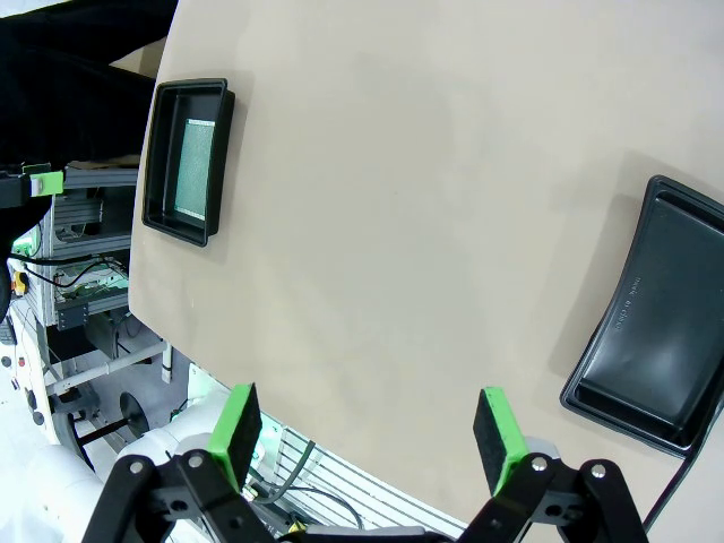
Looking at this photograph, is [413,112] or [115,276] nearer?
[413,112]

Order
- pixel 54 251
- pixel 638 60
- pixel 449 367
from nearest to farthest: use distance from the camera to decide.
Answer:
pixel 638 60 → pixel 449 367 → pixel 54 251

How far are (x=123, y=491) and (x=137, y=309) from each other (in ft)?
1.898

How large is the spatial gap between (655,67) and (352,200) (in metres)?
0.296

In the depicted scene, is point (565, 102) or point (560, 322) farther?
point (560, 322)

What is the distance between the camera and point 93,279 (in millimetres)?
1778

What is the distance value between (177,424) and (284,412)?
0.287 metres

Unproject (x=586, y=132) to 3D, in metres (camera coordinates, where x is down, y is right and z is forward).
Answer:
(-0.116, 0.174, 0.267)

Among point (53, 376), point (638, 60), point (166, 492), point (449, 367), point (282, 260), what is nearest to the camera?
point (166, 492)

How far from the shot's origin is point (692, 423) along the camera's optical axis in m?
0.243

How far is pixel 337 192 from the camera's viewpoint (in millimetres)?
376

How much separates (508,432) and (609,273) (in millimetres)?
237

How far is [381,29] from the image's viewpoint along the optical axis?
1.064ft

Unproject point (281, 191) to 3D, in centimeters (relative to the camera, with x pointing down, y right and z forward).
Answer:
(-9.3, -8.5, 40.5)

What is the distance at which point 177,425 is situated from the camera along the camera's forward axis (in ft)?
1.993

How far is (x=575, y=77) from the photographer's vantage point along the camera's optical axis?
26.0cm

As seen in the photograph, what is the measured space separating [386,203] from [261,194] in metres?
0.145

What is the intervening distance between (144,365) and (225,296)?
6.896ft

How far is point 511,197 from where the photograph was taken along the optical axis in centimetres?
30.5

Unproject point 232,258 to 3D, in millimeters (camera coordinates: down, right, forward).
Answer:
(-27, -151, 452)

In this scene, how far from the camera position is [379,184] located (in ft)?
1.165

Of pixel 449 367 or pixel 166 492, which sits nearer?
pixel 166 492

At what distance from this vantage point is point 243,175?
425mm
